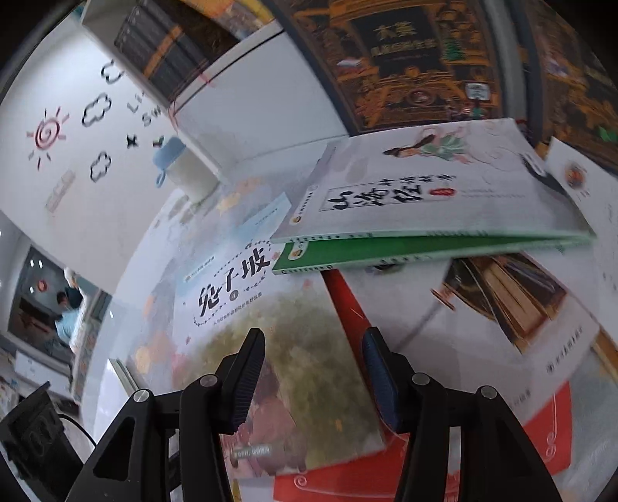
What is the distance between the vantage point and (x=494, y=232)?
10.3cm

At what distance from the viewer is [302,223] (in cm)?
18.1

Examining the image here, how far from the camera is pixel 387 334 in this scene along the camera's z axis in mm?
118

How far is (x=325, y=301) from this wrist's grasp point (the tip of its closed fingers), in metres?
0.025

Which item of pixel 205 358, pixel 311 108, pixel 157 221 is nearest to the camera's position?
pixel 205 358

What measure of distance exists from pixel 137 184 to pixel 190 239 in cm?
125.4

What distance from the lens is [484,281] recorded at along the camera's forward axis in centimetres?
10.4

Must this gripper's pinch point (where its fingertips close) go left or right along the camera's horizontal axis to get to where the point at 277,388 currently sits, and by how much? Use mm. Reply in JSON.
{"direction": "left", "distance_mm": 21}

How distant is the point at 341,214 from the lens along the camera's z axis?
166mm

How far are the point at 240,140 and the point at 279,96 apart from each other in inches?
5.13

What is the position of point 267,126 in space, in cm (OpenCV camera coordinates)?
(-6.9, -22.7, 31.2)

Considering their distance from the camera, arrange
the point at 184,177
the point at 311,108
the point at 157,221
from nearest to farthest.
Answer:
the point at 311,108 → the point at 184,177 → the point at 157,221

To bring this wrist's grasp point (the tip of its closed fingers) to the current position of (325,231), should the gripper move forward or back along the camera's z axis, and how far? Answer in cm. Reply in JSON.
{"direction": "forward", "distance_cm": 3.1}

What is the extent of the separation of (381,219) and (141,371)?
326 mm

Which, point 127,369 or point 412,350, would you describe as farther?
point 127,369

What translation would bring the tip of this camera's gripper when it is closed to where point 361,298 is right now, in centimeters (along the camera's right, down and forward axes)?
(2.8, -2.2, 0.7)

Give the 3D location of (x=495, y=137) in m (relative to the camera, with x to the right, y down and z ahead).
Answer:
(0.167, -0.125, 0.141)

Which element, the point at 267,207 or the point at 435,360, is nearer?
the point at 435,360

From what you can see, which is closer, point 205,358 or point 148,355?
point 205,358

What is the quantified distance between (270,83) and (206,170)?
0.705 ft

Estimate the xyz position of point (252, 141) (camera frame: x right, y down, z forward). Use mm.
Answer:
(-102, -225, 352)

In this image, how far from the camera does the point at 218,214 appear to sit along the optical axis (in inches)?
13.02

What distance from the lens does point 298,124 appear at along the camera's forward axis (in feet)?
0.957

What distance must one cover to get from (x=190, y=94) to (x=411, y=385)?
45.2 centimetres

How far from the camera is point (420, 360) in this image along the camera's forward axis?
4.05 inches

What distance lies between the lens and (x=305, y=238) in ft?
0.554

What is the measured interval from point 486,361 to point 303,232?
0.144m
